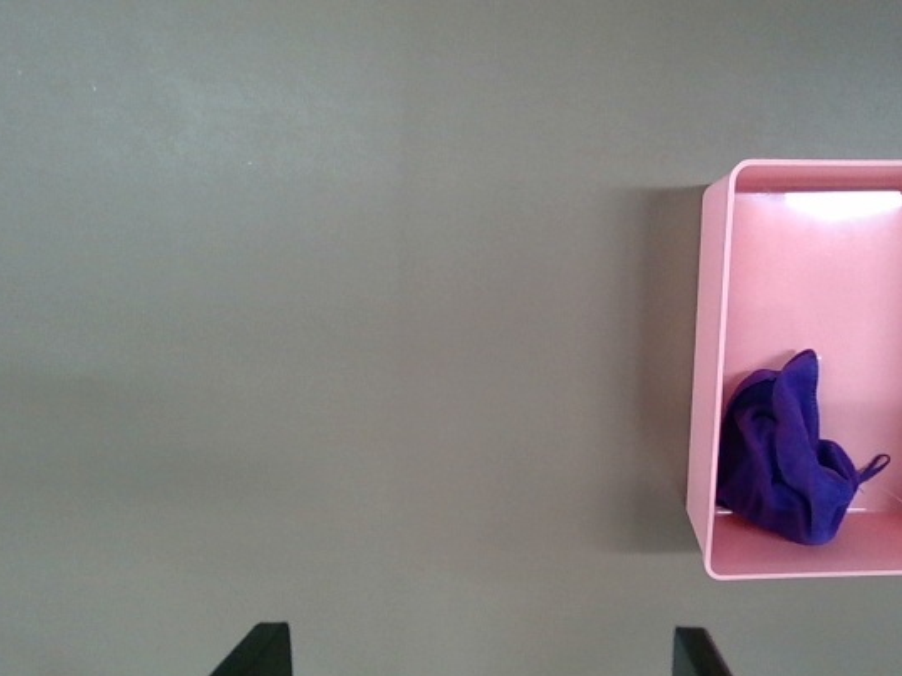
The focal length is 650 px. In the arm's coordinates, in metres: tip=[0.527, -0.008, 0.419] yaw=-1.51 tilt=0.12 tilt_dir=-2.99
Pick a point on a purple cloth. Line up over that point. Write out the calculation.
Purple cloth: pixel (787, 478)
Where the gripper would land: (509, 363)
Offset right in the picture ≈ 0.225 m
Offset up in the picture ≈ -0.087 m
Picture right, in the arm's axes = (cos(yaw), sin(yaw)) = (cos(-1.51), sin(-1.51)) = (0.061, -0.998)
Picture up, in the arm's axes = (-sin(yaw), cos(yaw)) = (0.998, 0.061)
Move = offset right * picture right + offset up * picture up = 0.225 * (0.061, -0.998) + (-0.087) * (0.998, 0.061) = (-0.073, -0.230) m
Goal = tip + move = (0.527, -0.008) + (-0.073, -0.230) = (0.454, -0.238) m
Length of the move = sqrt((-0.073)^2 + (-0.230)^2) = 0.241 m
Lined up before the move (within 0.02 m)? 0.241 >= 0.02, so no
